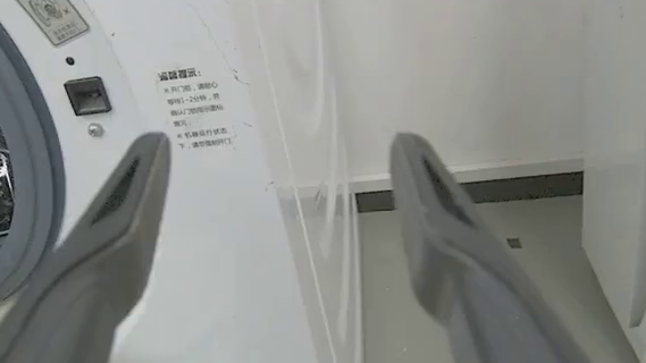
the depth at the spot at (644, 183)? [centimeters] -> ~54.8cm
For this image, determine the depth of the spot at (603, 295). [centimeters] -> ~75.0cm
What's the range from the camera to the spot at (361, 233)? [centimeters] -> ~92.3cm
